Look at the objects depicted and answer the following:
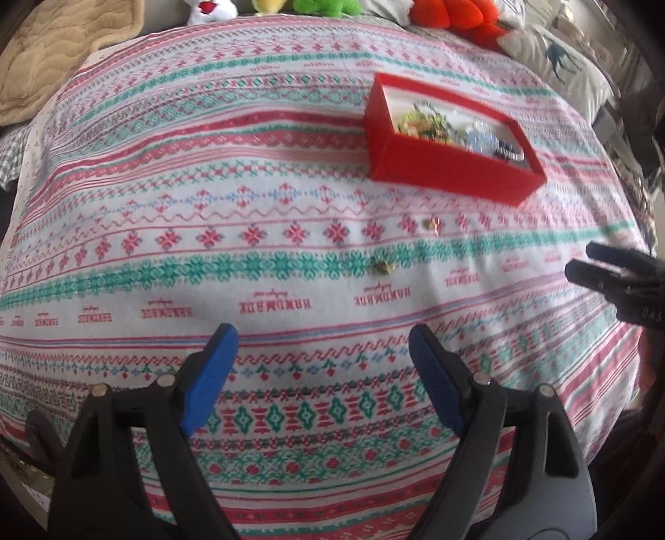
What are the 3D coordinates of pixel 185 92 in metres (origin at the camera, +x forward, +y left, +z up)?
(0.204, 0.149, 0.185)

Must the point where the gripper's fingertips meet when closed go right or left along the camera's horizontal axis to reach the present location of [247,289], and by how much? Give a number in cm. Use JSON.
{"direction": "left", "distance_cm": 4.3}

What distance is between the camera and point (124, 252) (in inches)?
5.29

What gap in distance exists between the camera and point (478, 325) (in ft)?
0.526

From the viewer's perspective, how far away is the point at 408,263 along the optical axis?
0.580 ft

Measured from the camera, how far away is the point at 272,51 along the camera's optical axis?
0.875 feet

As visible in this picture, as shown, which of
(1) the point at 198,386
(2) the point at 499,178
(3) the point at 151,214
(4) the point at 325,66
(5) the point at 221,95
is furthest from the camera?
(4) the point at 325,66

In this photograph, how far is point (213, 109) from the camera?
0.204 metres

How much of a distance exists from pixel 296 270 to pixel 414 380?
0.104m

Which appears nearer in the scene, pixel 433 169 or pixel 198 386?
pixel 198 386

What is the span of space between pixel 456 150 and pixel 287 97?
0.172 m

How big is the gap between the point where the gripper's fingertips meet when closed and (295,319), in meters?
0.020

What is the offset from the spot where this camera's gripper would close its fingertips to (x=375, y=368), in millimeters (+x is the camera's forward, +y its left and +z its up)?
(11, -32, -29)

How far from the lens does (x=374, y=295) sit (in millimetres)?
165

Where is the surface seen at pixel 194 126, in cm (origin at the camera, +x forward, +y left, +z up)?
(20.0, 12.4, 13.2)

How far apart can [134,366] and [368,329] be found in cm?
15.5

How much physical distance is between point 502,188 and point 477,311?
0.416ft

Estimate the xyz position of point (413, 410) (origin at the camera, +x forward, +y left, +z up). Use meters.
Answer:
(0.133, -0.057, -0.093)

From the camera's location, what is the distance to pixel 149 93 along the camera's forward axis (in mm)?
229

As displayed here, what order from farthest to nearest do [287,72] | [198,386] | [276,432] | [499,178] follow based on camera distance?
[287,72], [499,178], [276,432], [198,386]

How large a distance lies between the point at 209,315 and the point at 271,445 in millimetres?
84

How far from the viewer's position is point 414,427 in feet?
0.415

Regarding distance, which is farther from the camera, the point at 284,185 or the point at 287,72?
the point at 287,72

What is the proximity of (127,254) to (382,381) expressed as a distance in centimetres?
18.3

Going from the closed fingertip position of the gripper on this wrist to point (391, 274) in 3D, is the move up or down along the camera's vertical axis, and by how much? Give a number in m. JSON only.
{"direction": "up", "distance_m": 0.026}

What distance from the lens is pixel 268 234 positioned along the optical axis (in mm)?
166

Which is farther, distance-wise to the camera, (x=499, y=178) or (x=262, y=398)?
(x=499, y=178)
